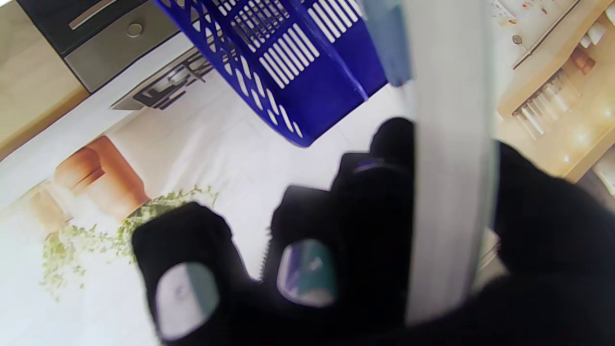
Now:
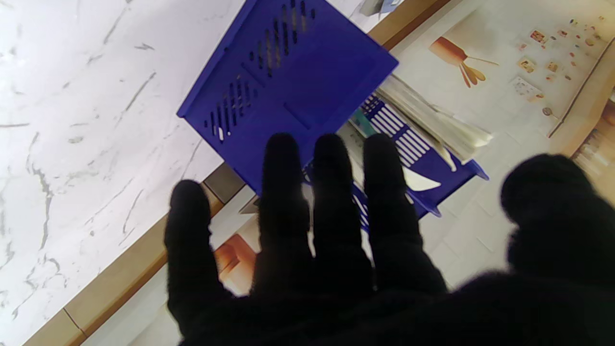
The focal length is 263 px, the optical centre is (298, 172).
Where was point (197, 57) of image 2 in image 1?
out of view
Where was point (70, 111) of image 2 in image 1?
out of view
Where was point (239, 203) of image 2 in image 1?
[111, 93]
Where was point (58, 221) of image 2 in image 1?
out of view
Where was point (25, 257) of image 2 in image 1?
out of view
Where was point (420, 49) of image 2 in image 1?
out of view
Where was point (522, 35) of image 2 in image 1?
out of view
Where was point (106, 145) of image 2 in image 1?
out of view
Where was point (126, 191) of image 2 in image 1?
out of view
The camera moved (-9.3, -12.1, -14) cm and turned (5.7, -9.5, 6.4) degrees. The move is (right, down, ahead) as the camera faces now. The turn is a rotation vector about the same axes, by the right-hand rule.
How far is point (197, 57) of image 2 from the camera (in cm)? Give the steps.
In image 1: out of view, so can't triangulate
Estimated depth ≈ 23.6 cm
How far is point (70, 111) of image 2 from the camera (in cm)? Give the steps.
In image 1: out of view, so can't triangulate
Estimated depth ≈ 17.9 cm
